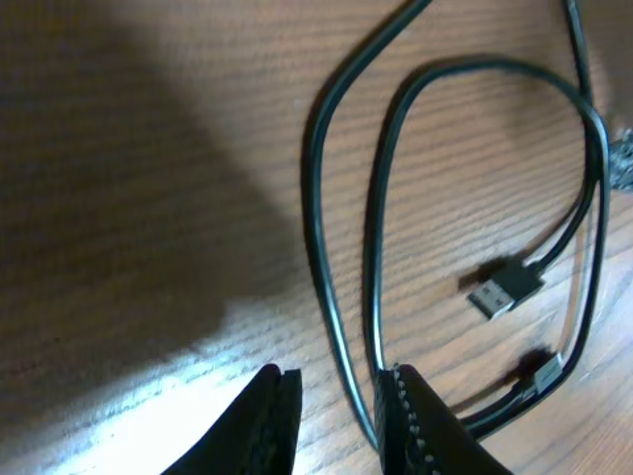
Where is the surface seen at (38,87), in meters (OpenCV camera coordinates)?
(-0.053, -0.029, 0.085)

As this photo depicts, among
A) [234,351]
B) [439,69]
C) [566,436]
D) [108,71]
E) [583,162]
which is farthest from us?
[566,436]

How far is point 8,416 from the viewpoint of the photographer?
8.9 centimetres

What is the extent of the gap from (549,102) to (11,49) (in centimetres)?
18.1

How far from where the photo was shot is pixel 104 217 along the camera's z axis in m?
0.094

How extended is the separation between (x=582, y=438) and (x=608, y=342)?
0.056 m

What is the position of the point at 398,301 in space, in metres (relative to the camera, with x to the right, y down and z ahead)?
(0.028, 0.021, 0.142)

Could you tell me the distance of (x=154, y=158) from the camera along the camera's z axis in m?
0.097

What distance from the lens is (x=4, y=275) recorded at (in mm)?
86

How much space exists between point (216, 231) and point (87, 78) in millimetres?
42

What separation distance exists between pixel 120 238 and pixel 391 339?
0.293 ft

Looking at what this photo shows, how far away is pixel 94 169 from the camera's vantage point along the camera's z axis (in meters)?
0.092

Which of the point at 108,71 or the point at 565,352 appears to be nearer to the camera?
the point at 108,71

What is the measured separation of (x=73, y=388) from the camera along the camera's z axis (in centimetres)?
9.5

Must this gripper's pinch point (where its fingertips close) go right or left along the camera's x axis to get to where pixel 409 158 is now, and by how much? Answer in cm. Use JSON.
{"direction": "right", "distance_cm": 2.6}

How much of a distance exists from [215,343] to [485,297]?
0.099 m

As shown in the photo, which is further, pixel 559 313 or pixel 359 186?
pixel 559 313

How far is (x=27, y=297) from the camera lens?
8.8 cm

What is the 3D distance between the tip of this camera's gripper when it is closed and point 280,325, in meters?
0.030

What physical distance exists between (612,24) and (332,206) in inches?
7.00

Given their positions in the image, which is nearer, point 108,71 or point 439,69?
point 108,71

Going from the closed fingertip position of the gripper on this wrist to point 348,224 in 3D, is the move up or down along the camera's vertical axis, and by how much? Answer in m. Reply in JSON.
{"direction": "up", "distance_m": 0.038}

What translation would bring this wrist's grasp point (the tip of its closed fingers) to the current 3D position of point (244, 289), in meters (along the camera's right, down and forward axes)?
(-0.023, -0.020, 0.018)

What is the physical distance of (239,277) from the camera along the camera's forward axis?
112 mm

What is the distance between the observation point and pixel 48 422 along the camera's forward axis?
3.66 inches

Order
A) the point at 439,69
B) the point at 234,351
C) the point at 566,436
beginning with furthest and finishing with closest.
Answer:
the point at 566,436, the point at 439,69, the point at 234,351

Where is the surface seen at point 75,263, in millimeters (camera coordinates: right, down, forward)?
(-50, 5, 92)
